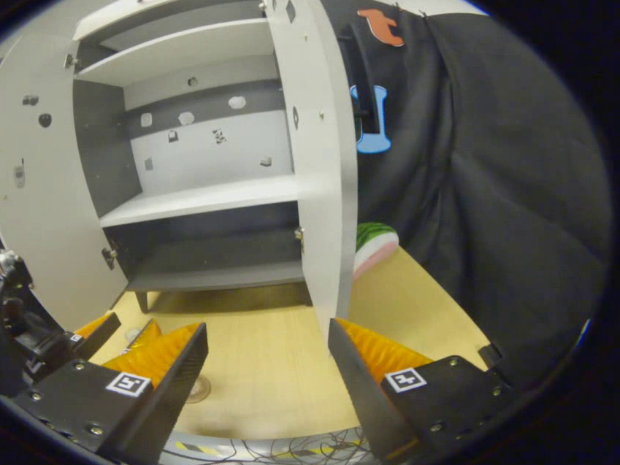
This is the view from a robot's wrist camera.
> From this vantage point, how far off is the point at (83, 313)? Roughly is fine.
Around 27 centimeters.
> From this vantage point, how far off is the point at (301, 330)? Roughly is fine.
Around 49 centimeters.
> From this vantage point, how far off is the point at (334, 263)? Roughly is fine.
Around 24 centimeters.
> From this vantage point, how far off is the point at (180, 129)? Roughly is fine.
Around 53 centimeters.
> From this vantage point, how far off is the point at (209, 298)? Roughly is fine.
Around 58 centimeters.
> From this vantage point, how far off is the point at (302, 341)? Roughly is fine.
Around 46 centimeters.
